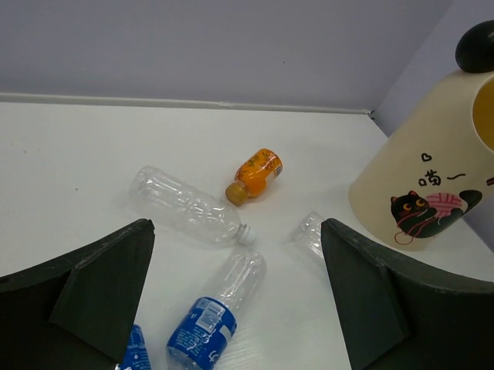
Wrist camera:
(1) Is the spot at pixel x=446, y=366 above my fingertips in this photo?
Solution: no
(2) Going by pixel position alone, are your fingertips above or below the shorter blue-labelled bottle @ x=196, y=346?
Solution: above
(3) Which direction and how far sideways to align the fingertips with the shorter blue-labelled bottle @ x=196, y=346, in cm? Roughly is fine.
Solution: left by 5
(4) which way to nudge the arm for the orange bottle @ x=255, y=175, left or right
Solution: right
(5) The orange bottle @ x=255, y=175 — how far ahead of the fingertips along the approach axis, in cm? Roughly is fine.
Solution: 28
